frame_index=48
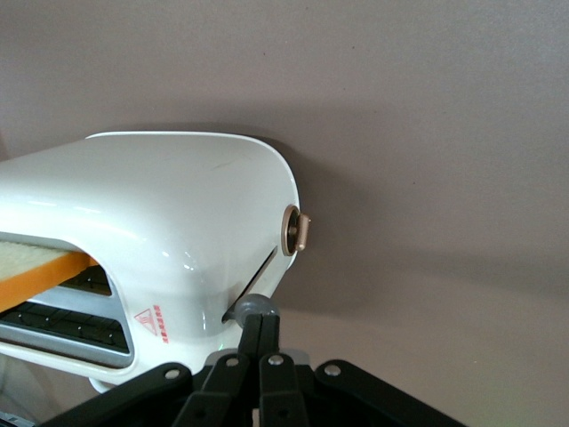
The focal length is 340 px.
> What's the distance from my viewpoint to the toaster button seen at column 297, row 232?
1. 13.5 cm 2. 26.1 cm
2
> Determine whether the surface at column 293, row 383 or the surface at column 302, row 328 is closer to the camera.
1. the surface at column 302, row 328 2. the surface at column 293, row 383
2
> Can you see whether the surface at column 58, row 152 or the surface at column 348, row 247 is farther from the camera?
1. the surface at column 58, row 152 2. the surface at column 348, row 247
2
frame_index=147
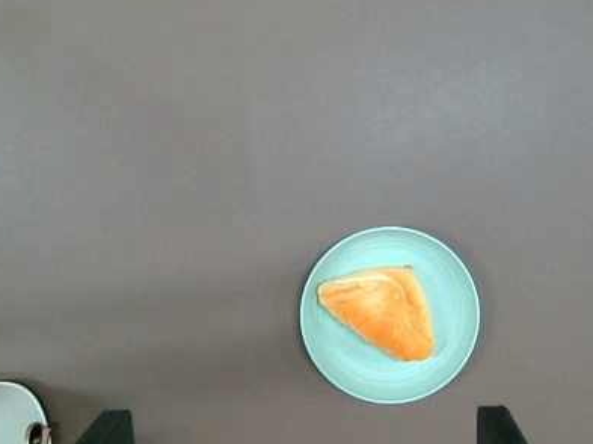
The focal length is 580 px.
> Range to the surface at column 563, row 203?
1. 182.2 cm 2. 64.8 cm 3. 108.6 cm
2
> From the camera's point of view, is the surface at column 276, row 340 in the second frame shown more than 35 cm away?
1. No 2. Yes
2
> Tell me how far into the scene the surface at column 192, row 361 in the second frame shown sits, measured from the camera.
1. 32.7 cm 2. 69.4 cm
2
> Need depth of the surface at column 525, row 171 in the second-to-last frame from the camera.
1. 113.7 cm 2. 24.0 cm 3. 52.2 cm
2
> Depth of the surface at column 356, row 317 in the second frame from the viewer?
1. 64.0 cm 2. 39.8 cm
1
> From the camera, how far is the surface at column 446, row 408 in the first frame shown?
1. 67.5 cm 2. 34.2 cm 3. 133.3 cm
2
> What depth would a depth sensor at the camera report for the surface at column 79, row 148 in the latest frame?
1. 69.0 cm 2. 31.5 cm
1
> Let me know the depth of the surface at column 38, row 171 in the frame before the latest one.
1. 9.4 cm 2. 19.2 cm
2
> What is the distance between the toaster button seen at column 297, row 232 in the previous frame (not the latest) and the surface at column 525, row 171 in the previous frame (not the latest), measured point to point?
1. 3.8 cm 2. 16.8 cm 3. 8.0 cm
2
